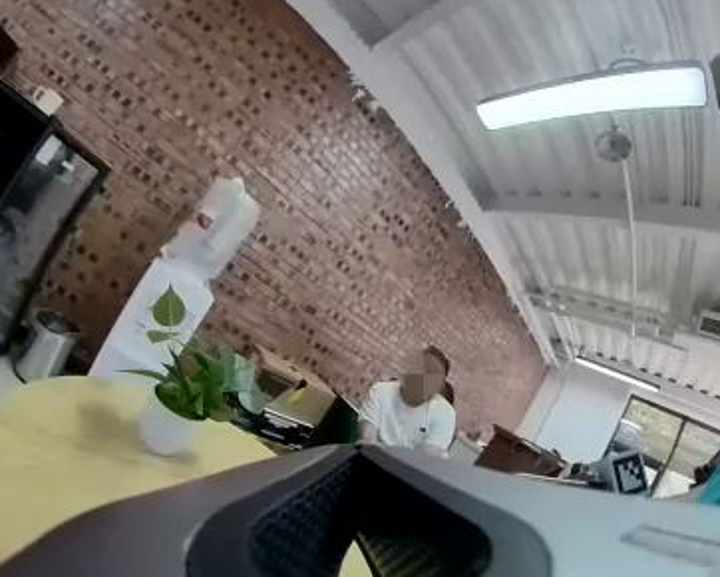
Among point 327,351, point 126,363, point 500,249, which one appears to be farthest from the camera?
point 500,249

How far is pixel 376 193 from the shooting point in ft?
8.151

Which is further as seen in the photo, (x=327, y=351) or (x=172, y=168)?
(x=327, y=351)

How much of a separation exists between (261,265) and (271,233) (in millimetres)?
236

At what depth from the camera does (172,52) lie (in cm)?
146.0

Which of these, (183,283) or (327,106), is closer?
(183,283)

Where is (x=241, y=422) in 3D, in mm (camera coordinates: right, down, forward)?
(-730, 825, 1665)

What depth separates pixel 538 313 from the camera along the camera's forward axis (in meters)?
4.331

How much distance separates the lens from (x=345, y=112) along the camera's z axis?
2.199 m

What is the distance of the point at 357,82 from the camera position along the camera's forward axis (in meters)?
2.207

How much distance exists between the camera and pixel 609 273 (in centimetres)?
300.1

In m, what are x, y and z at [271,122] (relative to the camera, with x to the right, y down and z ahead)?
(-0.608, -1.166, 1.912)

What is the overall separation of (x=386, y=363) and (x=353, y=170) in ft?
5.903

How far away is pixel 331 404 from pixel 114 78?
2.632m

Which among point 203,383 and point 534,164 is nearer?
point 203,383

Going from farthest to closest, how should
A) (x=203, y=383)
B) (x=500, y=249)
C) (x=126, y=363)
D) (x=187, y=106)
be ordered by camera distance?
(x=500, y=249), (x=187, y=106), (x=126, y=363), (x=203, y=383)

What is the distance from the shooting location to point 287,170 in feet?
6.687

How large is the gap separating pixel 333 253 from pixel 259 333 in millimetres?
835

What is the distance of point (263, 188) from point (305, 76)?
3.036 ft

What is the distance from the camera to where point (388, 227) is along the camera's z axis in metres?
2.616

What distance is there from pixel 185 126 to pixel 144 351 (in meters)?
1.389

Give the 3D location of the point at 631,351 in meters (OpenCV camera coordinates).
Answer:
(4.338, 0.936, 3.785)

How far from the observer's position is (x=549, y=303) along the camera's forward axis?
385.2 centimetres
